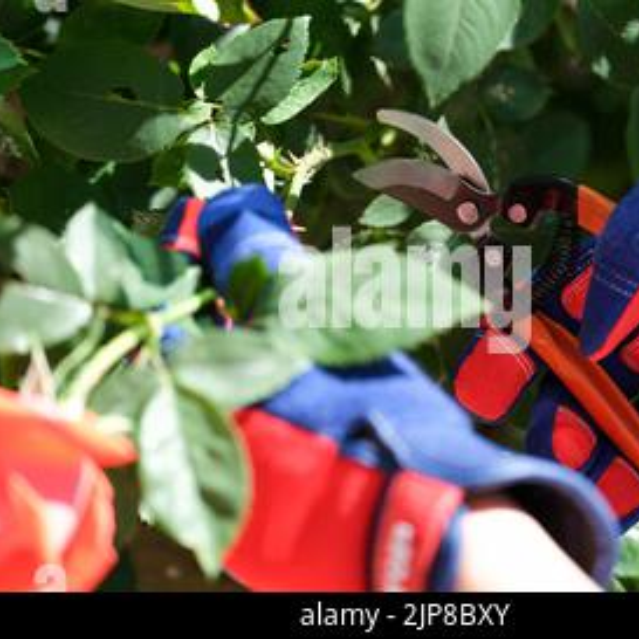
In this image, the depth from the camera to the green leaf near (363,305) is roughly seventy-five centimetres.
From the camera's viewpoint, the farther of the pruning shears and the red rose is the pruning shears.
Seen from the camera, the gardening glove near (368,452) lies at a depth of seventy-four centimetres.
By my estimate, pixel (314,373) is seventy-six centimetres from the camera.
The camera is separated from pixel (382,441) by seventy-four centimetres.
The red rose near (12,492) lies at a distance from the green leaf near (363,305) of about thirteen centimetres.
